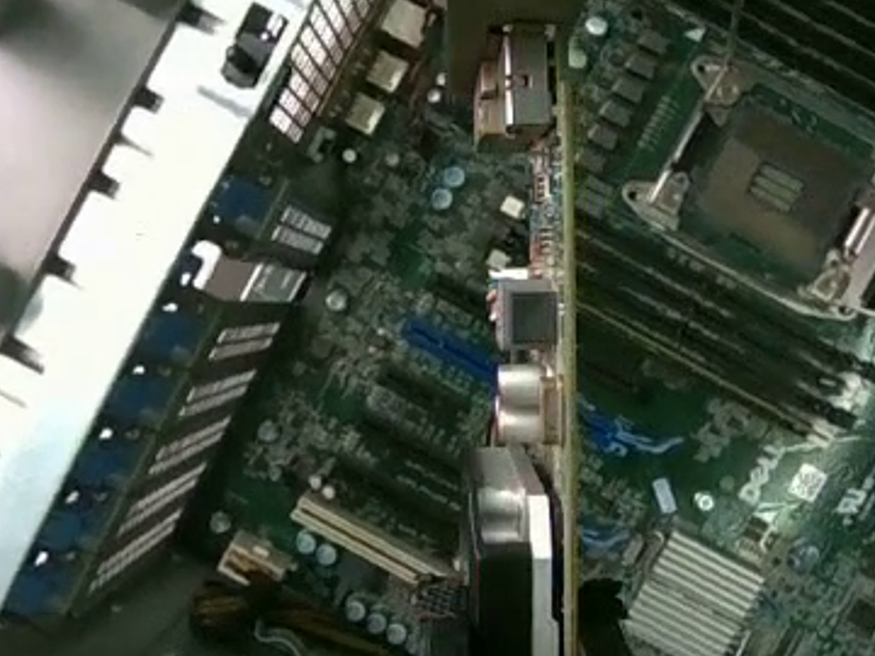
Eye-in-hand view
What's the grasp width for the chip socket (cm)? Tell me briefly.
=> Width-wise, the chip socket comes in at 5.6 cm.
